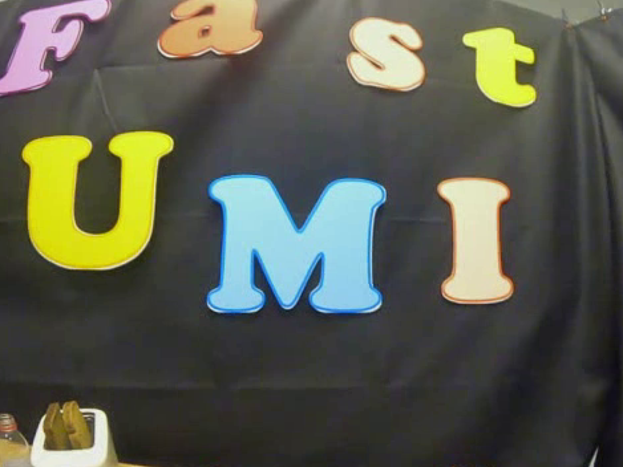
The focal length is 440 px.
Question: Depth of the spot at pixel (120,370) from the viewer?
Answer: The spot at pixel (120,370) sits about 755mm away.

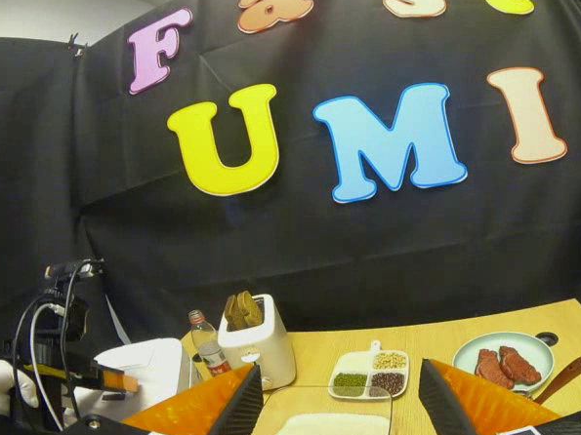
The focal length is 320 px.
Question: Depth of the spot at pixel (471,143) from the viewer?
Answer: The spot at pixel (471,143) sits about 679mm away.

